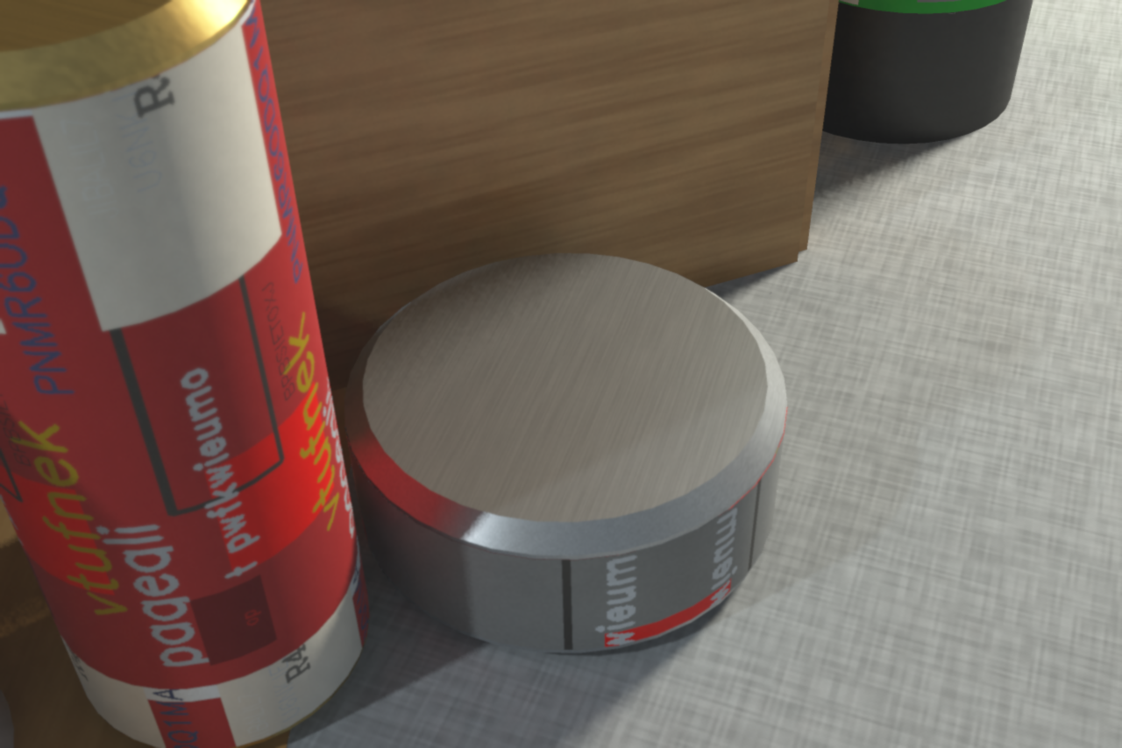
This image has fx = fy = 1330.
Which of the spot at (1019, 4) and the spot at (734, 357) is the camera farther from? The spot at (1019, 4).
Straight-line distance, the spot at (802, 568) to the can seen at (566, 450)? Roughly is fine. Around 58 mm.
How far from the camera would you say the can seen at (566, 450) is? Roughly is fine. Around 237 mm.
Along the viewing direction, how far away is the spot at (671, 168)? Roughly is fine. Around 302 mm.
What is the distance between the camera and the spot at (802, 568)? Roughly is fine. Around 261 mm.
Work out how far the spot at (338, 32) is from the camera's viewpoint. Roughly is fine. Around 249 mm.
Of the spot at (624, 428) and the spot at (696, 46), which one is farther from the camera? The spot at (696, 46).
